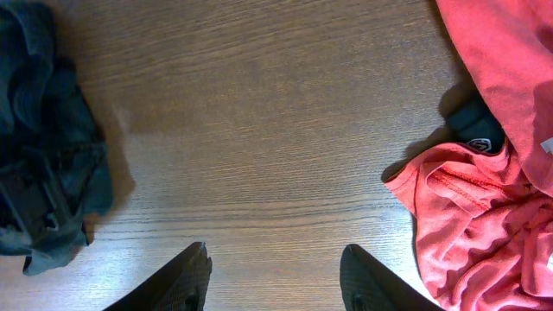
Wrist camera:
1. whats the distance to the navy garment seen at (66, 169) from the gripper fingers
Reply in plain English.
approx 22.6 centimetres
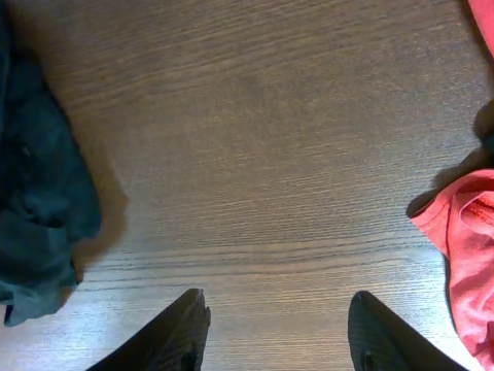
2. whats the distance to the dark garment seen at (25, 206) from the gripper fingers
Reply in plain English.
approx 29.0 centimetres
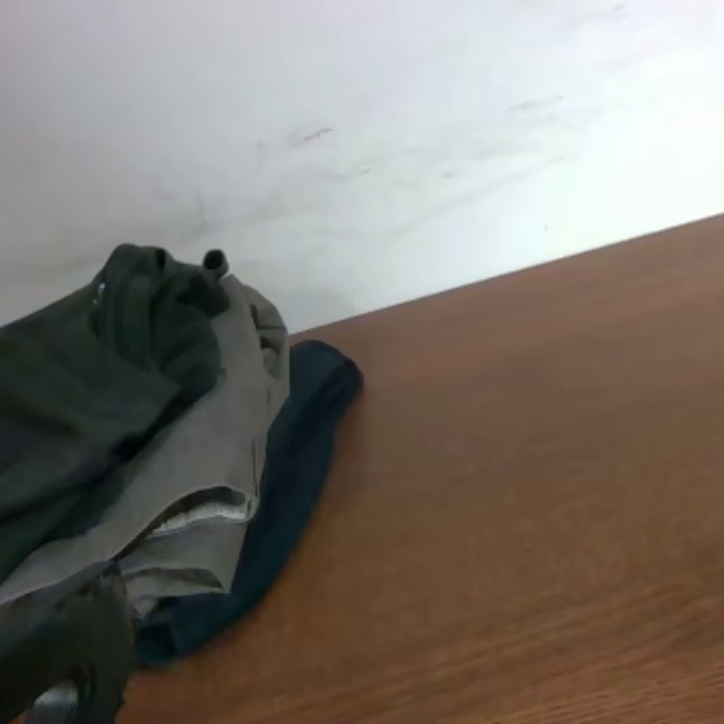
3. whats the distance to the dark garment seen at (190, 620) from the gripper fingers
Reply in plain English.
approx 25.8 centimetres
